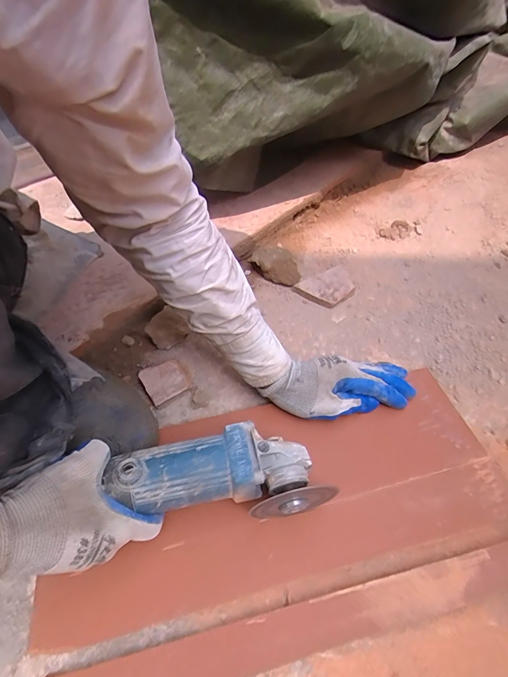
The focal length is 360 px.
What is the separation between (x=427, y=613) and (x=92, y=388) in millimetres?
409

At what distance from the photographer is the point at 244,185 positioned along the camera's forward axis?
0.706m

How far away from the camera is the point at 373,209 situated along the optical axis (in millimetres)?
782

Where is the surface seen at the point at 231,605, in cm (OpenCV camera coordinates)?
(-2.1, 25.2, 33.6)

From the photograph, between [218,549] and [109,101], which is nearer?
[109,101]

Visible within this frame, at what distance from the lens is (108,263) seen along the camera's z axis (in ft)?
2.029

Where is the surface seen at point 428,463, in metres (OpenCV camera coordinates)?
(0.203, 0.145, 0.414)

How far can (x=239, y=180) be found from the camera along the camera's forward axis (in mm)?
687

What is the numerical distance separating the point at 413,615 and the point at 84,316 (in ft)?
1.770

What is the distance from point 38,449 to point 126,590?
0.159 metres

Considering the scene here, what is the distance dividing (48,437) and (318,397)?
282 millimetres

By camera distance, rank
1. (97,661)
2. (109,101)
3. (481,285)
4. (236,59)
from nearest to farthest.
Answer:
1. (109,101)
2. (97,661)
3. (236,59)
4. (481,285)

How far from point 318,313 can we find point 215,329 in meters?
0.240

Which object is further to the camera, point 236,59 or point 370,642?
point 236,59

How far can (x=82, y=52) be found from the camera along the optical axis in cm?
19.3

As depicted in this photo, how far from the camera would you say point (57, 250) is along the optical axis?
0.626m

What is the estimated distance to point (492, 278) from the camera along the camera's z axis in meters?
0.630

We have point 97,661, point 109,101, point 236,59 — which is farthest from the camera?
point 236,59

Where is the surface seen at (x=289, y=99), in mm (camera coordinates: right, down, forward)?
(53, -352, 524)

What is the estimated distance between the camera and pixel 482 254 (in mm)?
685

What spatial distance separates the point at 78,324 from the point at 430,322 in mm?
542

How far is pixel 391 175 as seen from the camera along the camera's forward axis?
855 millimetres

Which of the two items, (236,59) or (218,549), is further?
(236,59)
